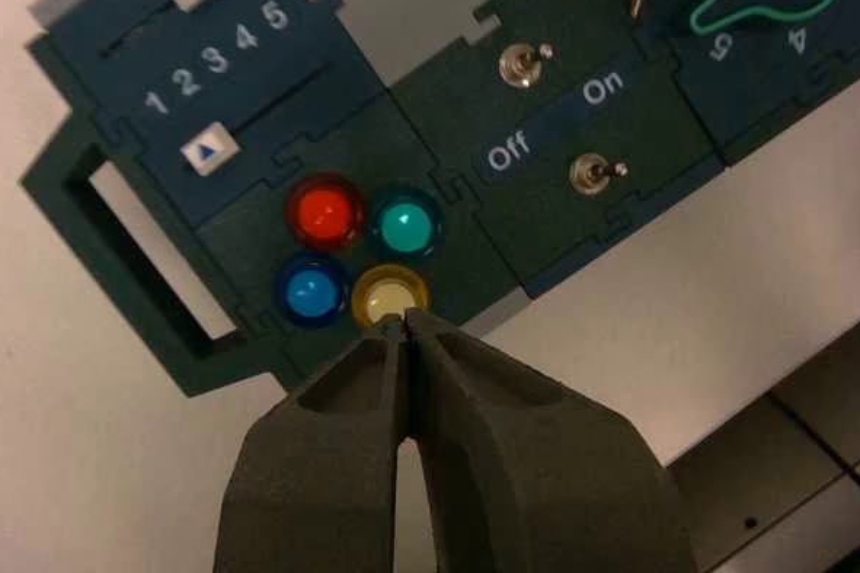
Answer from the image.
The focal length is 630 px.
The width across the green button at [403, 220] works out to 21 millimeters.
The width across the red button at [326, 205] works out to 31 millimeters.
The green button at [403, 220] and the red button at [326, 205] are 31 millimeters apart.
